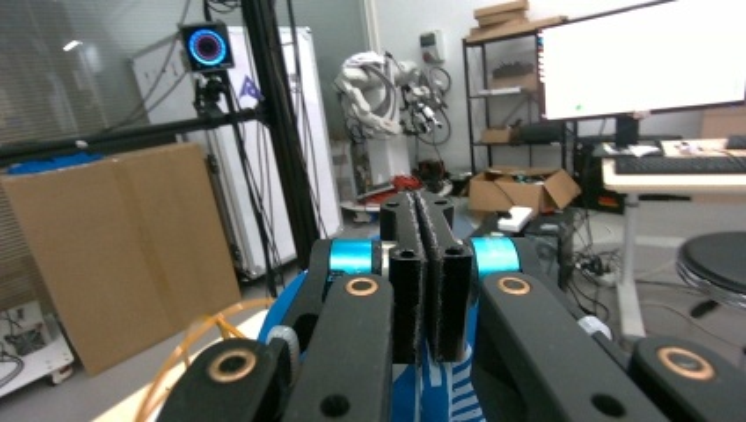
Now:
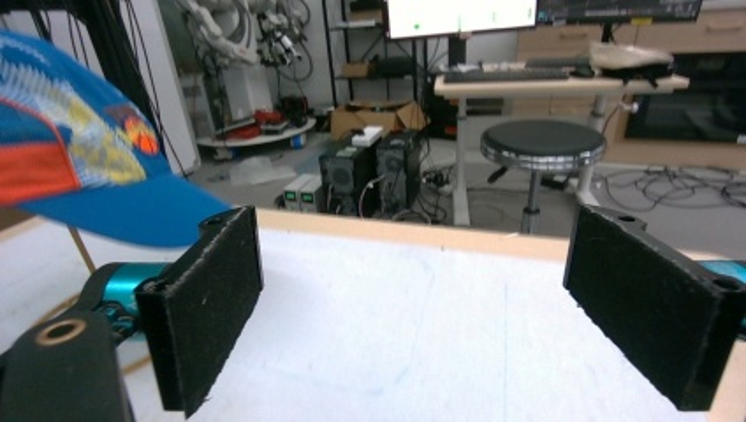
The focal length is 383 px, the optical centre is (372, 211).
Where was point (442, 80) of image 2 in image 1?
[612, 168]
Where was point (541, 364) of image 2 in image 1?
out of view
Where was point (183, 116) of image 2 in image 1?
[332, 185]
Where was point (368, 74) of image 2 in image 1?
[510, 141]
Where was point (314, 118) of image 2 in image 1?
[450, 184]
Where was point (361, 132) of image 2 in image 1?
[508, 215]
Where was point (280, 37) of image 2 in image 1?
[422, 108]
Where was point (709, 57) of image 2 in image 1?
out of view
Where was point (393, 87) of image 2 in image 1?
[536, 151]
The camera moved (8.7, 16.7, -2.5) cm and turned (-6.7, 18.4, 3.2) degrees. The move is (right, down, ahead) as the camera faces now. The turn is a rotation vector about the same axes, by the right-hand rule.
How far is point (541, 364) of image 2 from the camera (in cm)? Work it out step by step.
Match in image 1: out of view, so can't triangulate
Depth ≈ 28.2 cm
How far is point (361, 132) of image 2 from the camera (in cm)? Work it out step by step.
Match in image 1: (508, 215)
Lens distortion: small
With the camera's turn undone = (508, 215) rotated by (6.7, -18.4, -3.2) degrees = (379, 167)
Shift in y = 167 − 132 = 35 px
Pixels from centre = 167 − 211 = -44 px
Depth = (focal length × move down − pixels from centre × move ahead) ÷ shift = (383 × 16.7 − (-44) × (-2.5)) ÷ 35 = (6396.1 − 110) ÷ 35 = 6286.1 ÷ 35 = 179.6 cm
